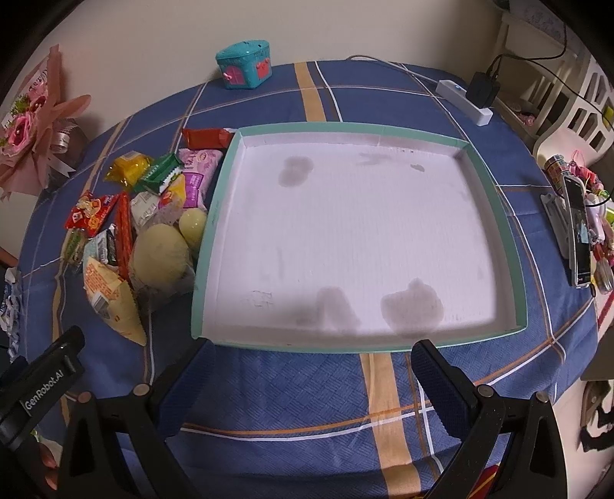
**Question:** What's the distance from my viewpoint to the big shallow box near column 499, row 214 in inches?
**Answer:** 7.5 inches

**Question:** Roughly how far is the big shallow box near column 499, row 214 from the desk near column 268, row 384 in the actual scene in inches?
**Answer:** 11.1 inches

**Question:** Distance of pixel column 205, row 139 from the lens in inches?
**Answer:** 8.8 inches

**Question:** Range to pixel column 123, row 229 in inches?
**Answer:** 7.4 inches

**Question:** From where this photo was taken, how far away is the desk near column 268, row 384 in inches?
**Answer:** 6.7 inches

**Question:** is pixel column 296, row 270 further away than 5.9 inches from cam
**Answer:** yes

